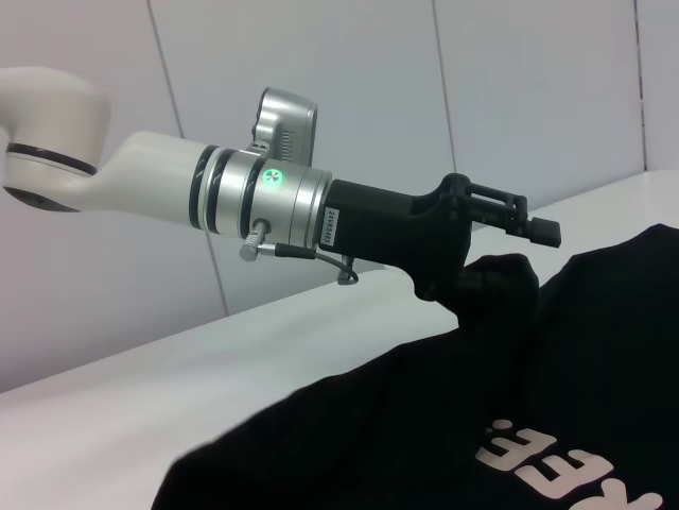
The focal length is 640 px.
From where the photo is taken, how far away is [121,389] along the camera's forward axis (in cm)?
66.4

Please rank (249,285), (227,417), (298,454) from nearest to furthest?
(298,454)
(227,417)
(249,285)

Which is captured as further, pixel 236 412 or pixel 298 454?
pixel 236 412

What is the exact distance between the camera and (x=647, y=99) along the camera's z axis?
111.8 cm

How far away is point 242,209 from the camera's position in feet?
1.500

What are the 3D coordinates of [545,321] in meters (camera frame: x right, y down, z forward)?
(0.184, 0.060, 0.597)

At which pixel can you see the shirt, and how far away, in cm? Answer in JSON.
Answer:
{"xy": [425, 424], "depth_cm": 45.1}

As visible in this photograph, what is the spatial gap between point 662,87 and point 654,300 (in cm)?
63.3

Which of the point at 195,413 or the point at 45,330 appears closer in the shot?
the point at 195,413

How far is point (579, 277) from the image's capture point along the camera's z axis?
0.696m

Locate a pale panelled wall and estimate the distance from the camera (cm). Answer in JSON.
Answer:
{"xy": [370, 96], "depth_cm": 91.9}

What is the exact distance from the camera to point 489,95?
1.001 meters

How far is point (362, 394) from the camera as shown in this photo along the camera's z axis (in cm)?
48.1

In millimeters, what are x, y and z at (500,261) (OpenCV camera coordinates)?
(114, 4, 476)

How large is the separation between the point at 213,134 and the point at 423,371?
480mm

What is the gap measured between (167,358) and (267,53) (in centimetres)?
41.3

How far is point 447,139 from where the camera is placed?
0.985m

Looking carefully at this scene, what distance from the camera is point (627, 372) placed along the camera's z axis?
1.589 ft

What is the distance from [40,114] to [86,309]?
380 millimetres
